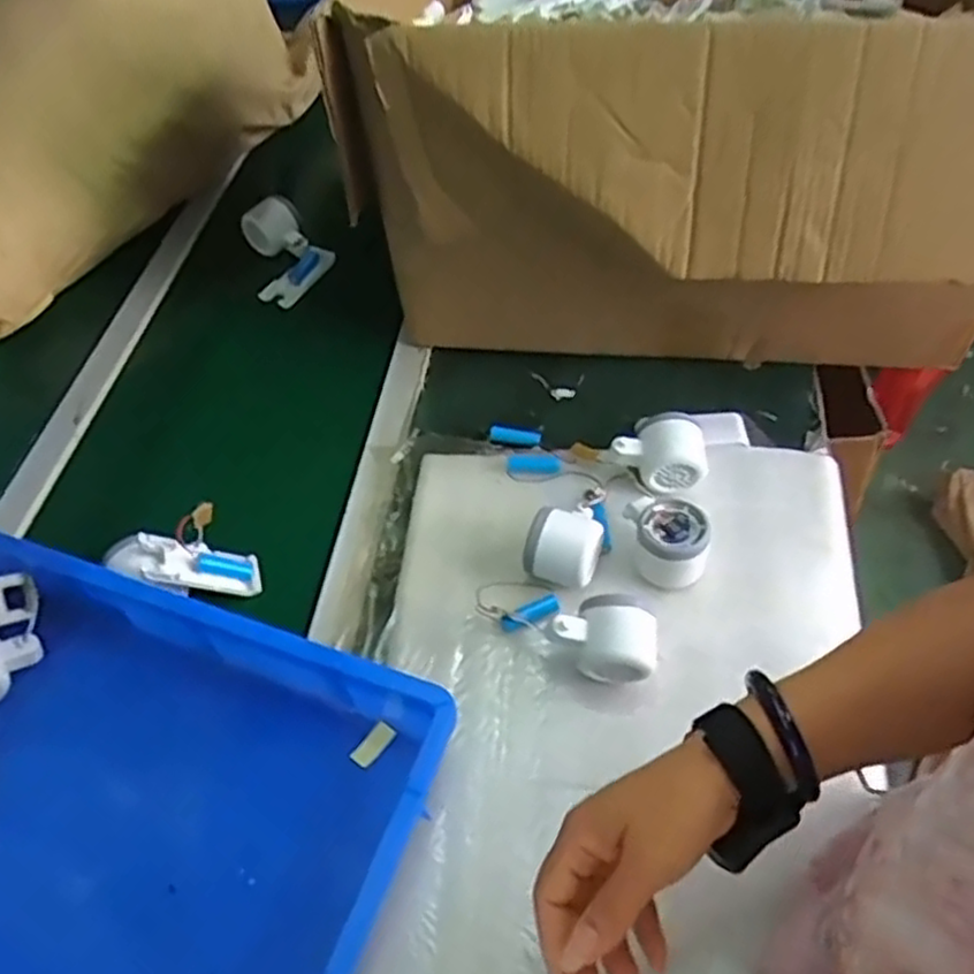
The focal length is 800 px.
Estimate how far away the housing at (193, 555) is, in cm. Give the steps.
Endpoints: (102, 559), (259, 568)
True span ≈ 13.4 cm
Apparent span = √((259 - 102)² + (568 - 559)²) = 157 px
Depth = focal length × true span / apparent span = 800 × 13.4 / 157 = 68.3 cm
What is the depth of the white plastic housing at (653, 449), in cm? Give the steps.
Endpoints: (609, 453), (706, 453)
True span ≈ 8.8 cm
Apparent span = 706 - 609 = 97 px
Depth = focal length × true span / apparent span = 800 × 8.8 / 97 = 72.6 cm
